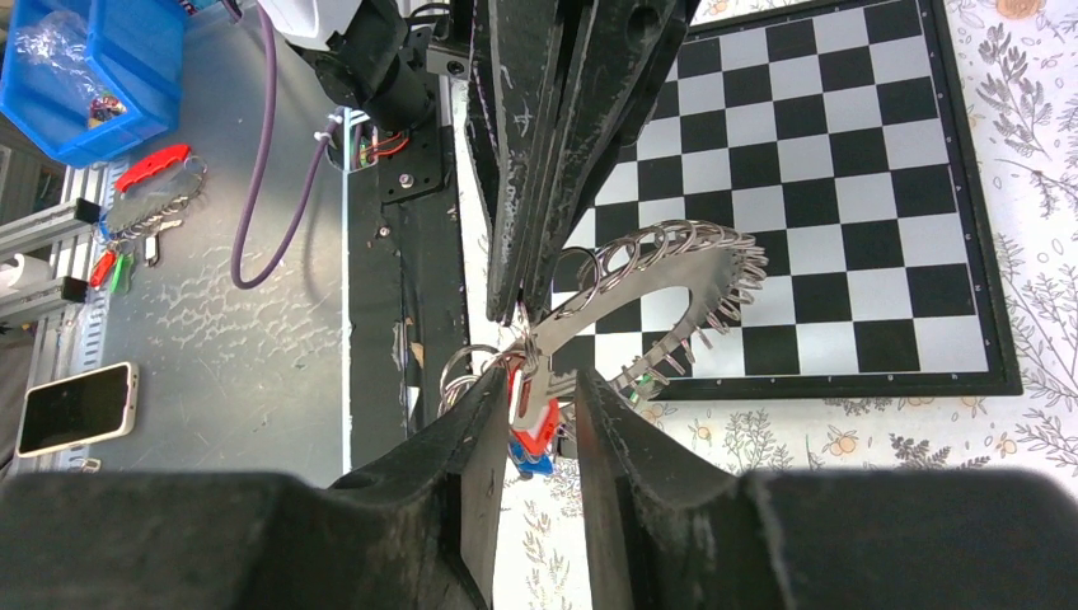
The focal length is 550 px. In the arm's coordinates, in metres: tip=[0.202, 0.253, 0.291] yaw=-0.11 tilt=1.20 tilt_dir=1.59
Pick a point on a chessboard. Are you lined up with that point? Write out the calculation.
Chessboard: at (802, 146)
Spot straight below the gripper: (664, 443)
Gap right in the image ≈ 0.118 m
Gap up in the image ≈ 0.211 m
Image right, in the arm's axes = (cos(yaw), sin(yaw)) = (cos(-0.11), sin(-0.11)) = (0.994, -0.110)
Image up, in the arm's axes = (-sin(yaw), cos(yaw)) = (0.110, 0.994)
Move = gap right × image right + gap up × image up = 0.118 × (0.994, -0.110) + 0.211 × (0.110, 0.994) = (0.141, 0.197) m
New position = tip + move = (0.202, 0.253) + (0.141, 0.197) = (0.343, 0.450) m
Length of the move = √(0.141² + 0.197²) = 0.242 m
Lined up (within 0.02 m)? 0.242 ≥ 0.02, so no
